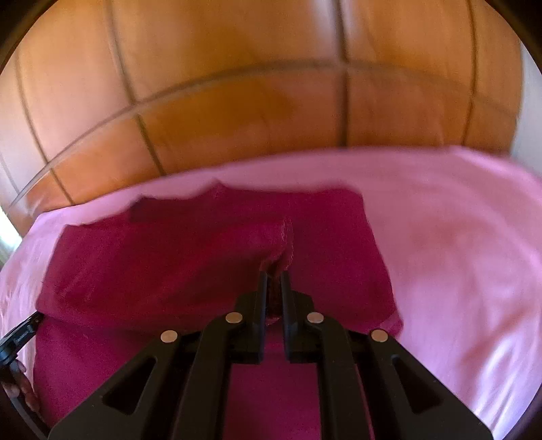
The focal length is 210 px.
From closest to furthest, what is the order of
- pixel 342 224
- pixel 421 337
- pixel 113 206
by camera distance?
pixel 421 337, pixel 342 224, pixel 113 206

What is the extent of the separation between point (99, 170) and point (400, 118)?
704 mm

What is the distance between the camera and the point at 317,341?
0.215 ft

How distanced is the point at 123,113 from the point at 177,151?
5.98 inches

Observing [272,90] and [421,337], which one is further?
[272,90]

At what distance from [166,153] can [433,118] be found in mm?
601

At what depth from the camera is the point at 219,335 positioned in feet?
0.202

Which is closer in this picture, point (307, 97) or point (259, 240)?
point (259, 240)

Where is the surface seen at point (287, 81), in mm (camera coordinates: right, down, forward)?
(29, -248, 293)

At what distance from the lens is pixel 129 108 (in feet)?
0.939

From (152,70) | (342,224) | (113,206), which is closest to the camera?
(342,224)

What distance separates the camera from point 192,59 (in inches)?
9.71

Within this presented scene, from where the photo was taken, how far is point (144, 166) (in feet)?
1.256

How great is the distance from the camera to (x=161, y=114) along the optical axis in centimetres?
31.0

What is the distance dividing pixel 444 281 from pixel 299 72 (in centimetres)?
36.1

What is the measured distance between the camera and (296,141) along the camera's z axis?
14.89 inches

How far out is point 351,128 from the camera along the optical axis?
0.359 metres

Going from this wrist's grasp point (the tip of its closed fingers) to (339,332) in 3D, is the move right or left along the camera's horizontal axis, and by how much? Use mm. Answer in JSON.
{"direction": "right", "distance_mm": 23}

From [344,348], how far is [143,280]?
15.2 centimetres

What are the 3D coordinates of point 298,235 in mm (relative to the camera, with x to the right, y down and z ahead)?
(22, 7, 164)

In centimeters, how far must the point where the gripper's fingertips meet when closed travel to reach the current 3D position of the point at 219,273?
3.8

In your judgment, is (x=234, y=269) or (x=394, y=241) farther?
(x=394, y=241)

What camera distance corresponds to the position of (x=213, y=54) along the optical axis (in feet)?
0.805

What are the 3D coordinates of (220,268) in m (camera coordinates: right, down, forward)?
(-0.035, 0.030, 0.141)

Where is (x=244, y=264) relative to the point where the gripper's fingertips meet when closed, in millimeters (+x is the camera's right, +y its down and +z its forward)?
(-19, -10, 13)

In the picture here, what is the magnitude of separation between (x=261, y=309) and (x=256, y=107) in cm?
34.7

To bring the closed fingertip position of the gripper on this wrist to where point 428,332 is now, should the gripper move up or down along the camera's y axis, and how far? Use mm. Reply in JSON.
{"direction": "down", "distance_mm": 43}
